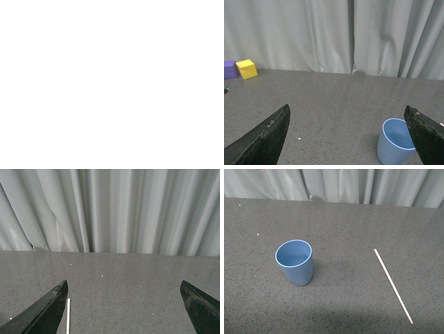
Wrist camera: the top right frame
Operator: Please determine how far apart the purple block at (229, 70) and the yellow block at (246, 69) are. In cm, please. Number only.
Robot: 6.8
Operator: Looking at this photo, is the spot at (346, 80) or the spot at (270, 100) farther from where the picture was taken?
Robot: spot at (346, 80)
Operator: Find the real distance, not the image one, between the spot at (271, 127) and the spot at (367, 28). In cm, please. Number only.
Robot: 58.2
Operator: i need the depth for the purple block at (229, 70)
In cm, please. Number only.
Robot: 58.6
Operator: Which has the larger distance to the camera, the yellow block at (246, 69) or the spot at (271, 127)?
Robot: yellow block at (246, 69)
Operator: Based on this photo, what's the distance between the spot at (270, 100) and the spot at (346, 80) in cm? Number only.
Robot: 33.6
Operator: Report the depth value at the spot at (322, 148). In cm, please. Number only.
Robot: 35.3
